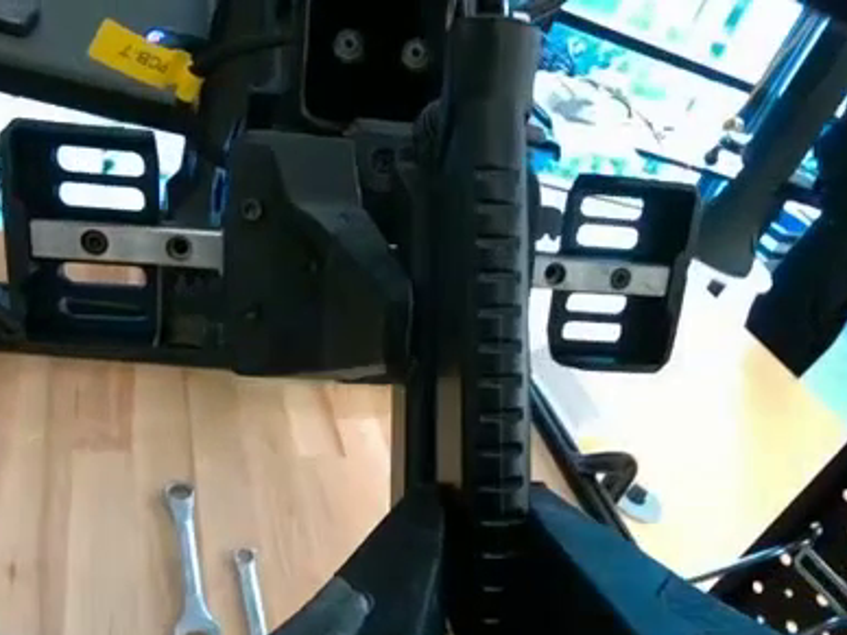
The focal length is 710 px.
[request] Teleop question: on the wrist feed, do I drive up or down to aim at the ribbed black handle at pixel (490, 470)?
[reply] Up.
